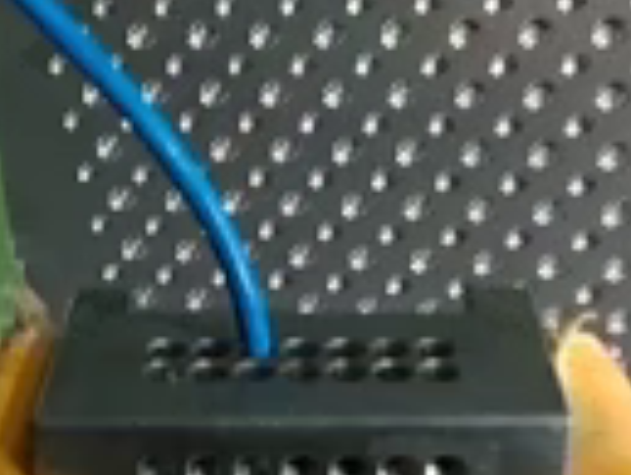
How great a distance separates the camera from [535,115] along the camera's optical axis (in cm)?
42.5

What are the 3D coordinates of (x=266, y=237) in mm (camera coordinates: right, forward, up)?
(-16, 477, 0)

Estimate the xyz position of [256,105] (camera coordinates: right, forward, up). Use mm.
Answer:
(-18, 448, 40)

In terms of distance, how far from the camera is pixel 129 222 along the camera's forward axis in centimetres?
48.7

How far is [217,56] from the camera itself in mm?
441

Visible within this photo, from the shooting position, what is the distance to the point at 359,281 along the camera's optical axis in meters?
0.476

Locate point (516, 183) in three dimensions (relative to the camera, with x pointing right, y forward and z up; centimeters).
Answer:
(6.0, 44.4, 1.6)

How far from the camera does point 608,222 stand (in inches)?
17.37

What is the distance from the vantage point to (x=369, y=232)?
464 mm

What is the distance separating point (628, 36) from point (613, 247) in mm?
70

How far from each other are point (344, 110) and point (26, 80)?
105 mm

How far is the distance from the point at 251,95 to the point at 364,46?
41 mm

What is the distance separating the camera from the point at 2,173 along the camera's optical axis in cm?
49.0

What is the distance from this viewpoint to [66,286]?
1.675 feet

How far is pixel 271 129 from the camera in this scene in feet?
1.482
